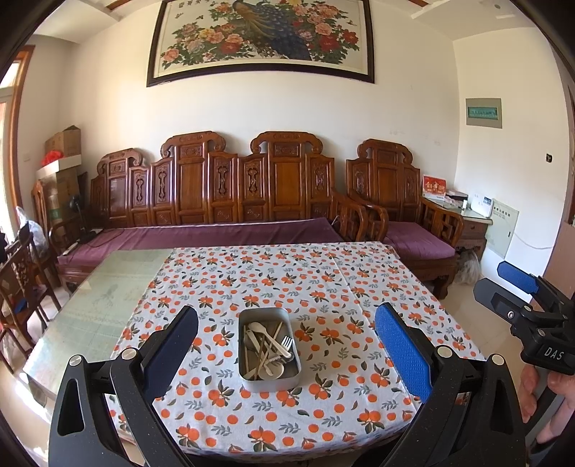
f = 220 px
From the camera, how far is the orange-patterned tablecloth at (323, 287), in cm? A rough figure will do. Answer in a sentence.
The orange-patterned tablecloth at (323, 287) is at a depth of 71 cm.

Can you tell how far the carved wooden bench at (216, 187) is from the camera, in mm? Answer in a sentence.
The carved wooden bench at (216, 187) lies at roughly 1506 mm from the camera.

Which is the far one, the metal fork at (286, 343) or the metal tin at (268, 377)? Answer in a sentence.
In terms of distance to the camera, between the metal fork at (286, 343) and the metal tin at (268, 377) the larger belongs to the metal fork.

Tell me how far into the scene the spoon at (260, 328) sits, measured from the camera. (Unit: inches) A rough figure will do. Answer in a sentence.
From the lens, the spoon at (260, 328) is about 20 in away.

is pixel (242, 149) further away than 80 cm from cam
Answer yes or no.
Yes.

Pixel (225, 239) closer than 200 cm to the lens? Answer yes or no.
Yes.

